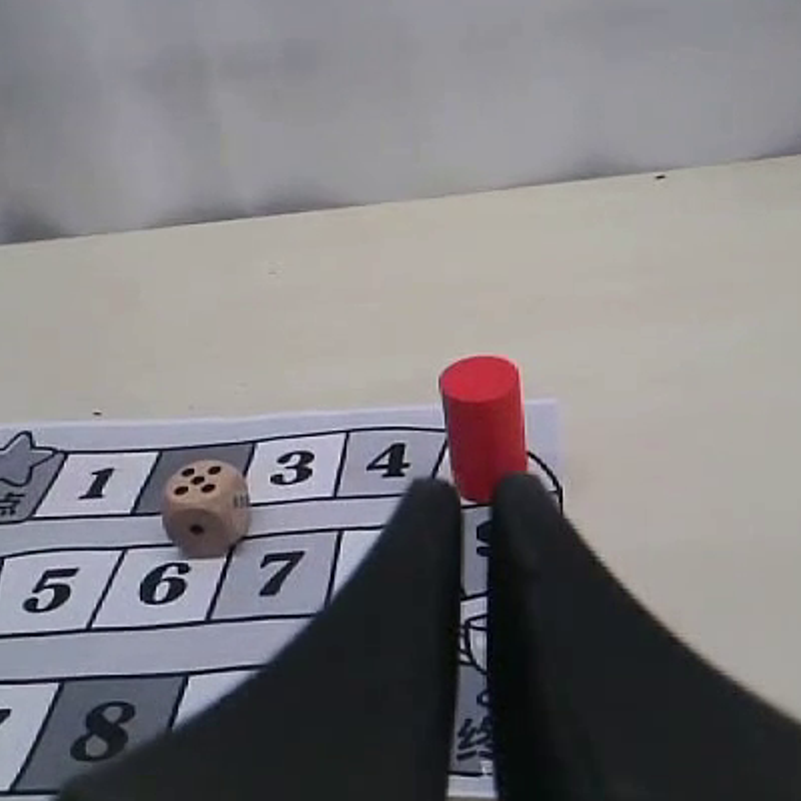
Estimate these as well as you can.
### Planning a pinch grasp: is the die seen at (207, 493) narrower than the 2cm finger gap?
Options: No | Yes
No

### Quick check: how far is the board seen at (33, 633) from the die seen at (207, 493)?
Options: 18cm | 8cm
8cm

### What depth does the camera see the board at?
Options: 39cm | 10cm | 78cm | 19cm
39cm

